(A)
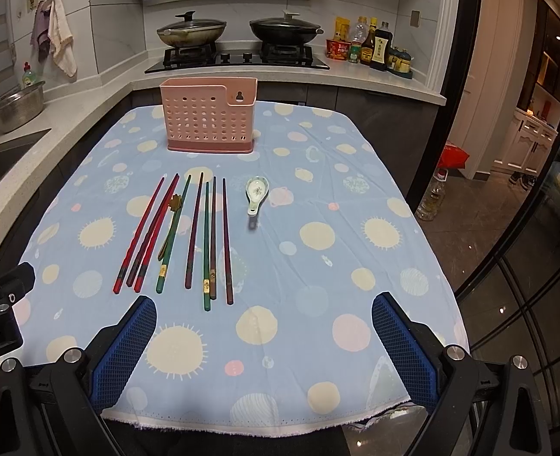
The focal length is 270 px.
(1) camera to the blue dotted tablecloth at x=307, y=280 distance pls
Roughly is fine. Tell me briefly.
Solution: Roughly 33 centimeters.
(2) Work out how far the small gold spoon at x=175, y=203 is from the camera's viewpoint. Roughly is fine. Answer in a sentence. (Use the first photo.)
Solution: The small gold spoon at x=175, y=203 sits about 39 centimeters away.
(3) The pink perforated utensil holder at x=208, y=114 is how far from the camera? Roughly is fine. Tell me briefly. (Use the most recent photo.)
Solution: About 46 centimeters from the camera.
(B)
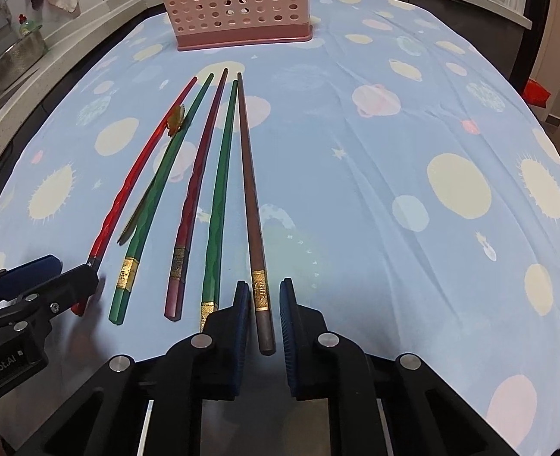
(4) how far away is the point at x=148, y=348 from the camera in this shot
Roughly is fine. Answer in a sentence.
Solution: I'd say 12 centimeters.
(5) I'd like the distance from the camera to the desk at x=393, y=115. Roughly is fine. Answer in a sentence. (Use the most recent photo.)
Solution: Its depth is about 18 centimeters.
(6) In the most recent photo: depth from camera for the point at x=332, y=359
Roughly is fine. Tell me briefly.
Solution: About 7 centimeters from the camera.
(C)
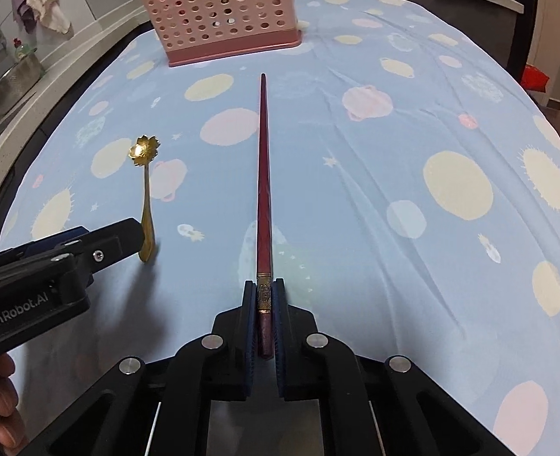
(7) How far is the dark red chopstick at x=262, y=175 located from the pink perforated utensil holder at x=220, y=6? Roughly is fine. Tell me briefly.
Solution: Looks like 23 centimeters.
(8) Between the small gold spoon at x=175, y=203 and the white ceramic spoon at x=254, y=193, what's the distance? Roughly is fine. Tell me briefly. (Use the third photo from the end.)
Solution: Estimated: 13 centimeters.
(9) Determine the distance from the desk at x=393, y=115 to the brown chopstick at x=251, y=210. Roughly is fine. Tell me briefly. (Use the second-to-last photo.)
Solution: Around 13 centimeters, point to point.
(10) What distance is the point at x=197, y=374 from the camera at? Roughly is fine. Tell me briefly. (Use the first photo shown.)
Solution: Roughly 23 centimeters from the viewpoint.
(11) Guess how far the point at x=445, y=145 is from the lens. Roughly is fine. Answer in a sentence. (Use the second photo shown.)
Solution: The depth is 16 centimeters.
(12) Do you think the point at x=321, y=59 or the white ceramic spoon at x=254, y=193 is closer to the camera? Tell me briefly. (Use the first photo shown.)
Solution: The white ceramic spoon at x=254, y=193, it seems.
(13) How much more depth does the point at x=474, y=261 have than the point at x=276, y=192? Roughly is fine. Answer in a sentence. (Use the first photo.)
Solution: The point at x=474, y=261 sits 90 centimeters further back.
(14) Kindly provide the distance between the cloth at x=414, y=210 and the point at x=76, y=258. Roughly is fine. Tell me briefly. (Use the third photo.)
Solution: Looks like 17 centimeters.
